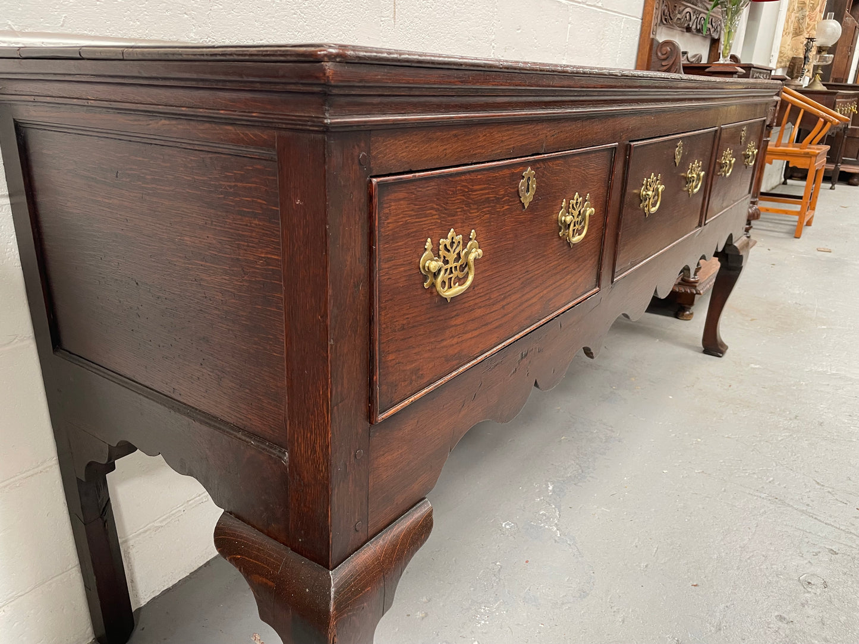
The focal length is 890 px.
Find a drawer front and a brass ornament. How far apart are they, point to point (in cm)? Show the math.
Drawer front: pixel (492, 274), depth ≈ 120.4 cm
Brass ornament: pixel (450, 264), depth ≈ 112.2 cm
Offset in the image plane ≈ 6.0 cm
Depth offset = 120.4 - 112.2 = 8.2 cm
Distance = √(offset in the image plane² + depth offset²) = √(6.0² + 8.2²) = 10.2 cm
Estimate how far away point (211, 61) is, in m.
0.974
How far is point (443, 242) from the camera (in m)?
1.106
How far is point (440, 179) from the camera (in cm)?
108.5
